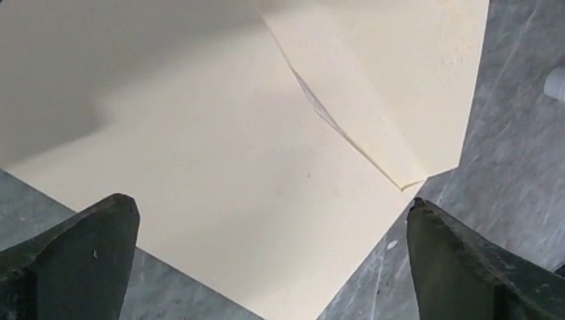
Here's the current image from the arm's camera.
Which object, point (x=394, y=89) or point (x=58, y=118), has more distance to the camera?
A. point (x=394, y=89)
B. point (x=58, y=118)
Answer: A. point (x=394, y=89)
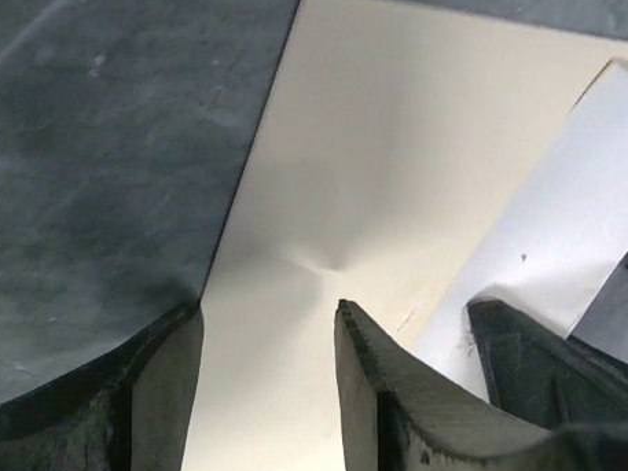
Which object, point (x=257, y=183) or point (x=10, y=220), has more distance to the camera?
A. point (x=10, y=220)
B. point (x=257, y=183)
Answer: B. point (x=257, y=183)
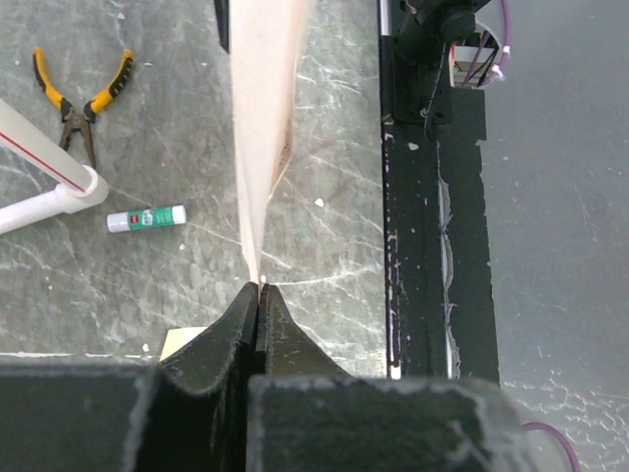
Which object, point (x=128, y=236) or point (x=57, y=173), has more distance to the camera?
A. point (x=128, y=236)
B. point (x=57, y=173)
Answer: A. point (x=128, y=236)
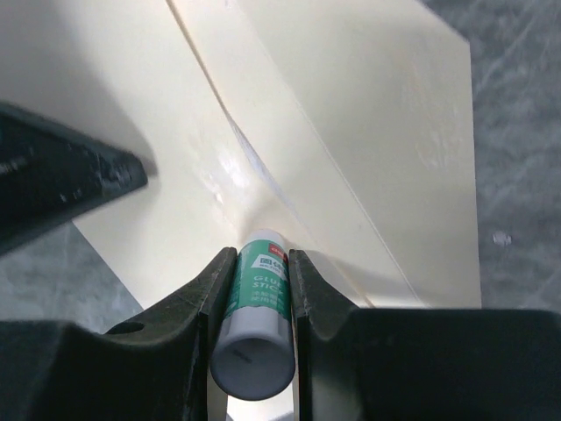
Which object, point (x=446, y=255) or point (x=46, y=124), has more distance to the camera?
A. point (x=446, y=255)
B. point (x=46, y=124)
Answer: A. point (x=446, y=255)
